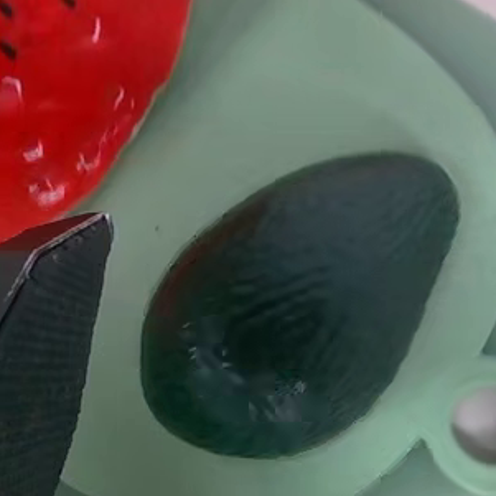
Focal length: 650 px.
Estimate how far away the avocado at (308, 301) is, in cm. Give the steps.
Actual size ≈ 5.6 cm
Opposite edges: (185, 249), (409, 344)
Size in the image = √((409 − 185)² + (344 − 249)²) = 243 px
Distance from the camera = focal length × actual size / size in the image = 650 × 5.6 / 243 = 15.0 cm
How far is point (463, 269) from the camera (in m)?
0.184
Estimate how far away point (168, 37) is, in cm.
19.5
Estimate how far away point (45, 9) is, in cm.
16.5
